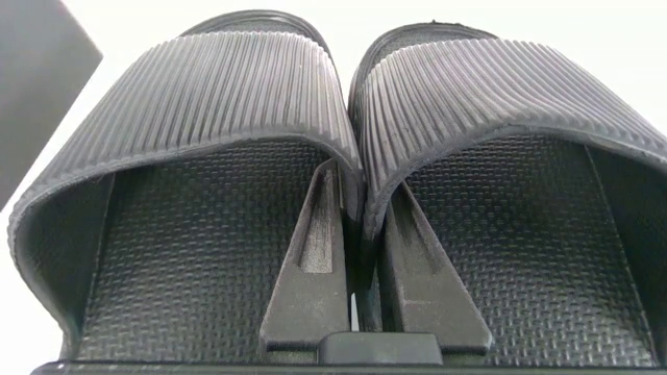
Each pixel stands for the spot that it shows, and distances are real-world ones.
**Calculate the distance from the spot at (235, 193) to the spot at (98, 84). A rough figure will do. Use a full sentence.**
A string stretched from the spot at (235, 193) to the spot at (98, 84) would measure 0.23 metres.

**Which of the two, the spot at (235, 193) or the spot at (98, 84), is further from the camera? Use a full sentence.**
Measured from the camera, the farther of the spot at (235, 193) and the spot at (98, 84) is the spot at (98, 84).

